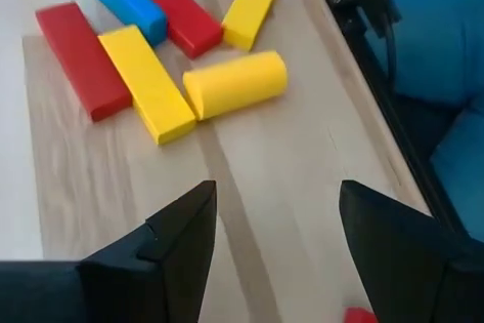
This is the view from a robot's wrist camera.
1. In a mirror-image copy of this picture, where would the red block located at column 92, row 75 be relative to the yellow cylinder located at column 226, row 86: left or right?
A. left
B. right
B
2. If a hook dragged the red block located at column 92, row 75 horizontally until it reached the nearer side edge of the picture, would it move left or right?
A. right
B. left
B
